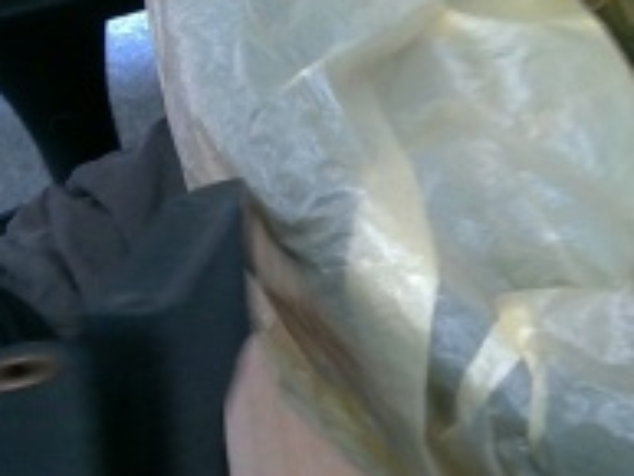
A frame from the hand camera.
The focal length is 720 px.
Need the farther of point x=241, y=8 and point x=592, y=398 from the camera. Tell me briefly. -> Checking point x=241, y=8 against point x=592, y=398, the farther from the camera turns out to be point x=241, y=8.
Depth of point x=188, y=441 from the viewer? Tell me briefly. -> The camera sees point x=188, y=441 at a depth of 8 cm.
Tell me if point x=625, y=343 is beyond 4 cm from the camera. -> Yes.
Does point x=566, y=464 or point x=241, y=178 sit farther from the camera? Tell me briefly. -> Comparing point x=566, y=464 with point x=241, y=178, the object at greater depth is point x=241, y=178.
What's the depth to point x=497, y=372? Tell me briefly. -> Point x=497, y=372 appears at a camera distance of 8 cm.
Could you tell me how far apart point x=566, y=464 and point x=625, y=343 really are? Tell me briefly. -> Taking depth into account, point x=566, y=464 and point x=625, y=343 are 2 cm apart.
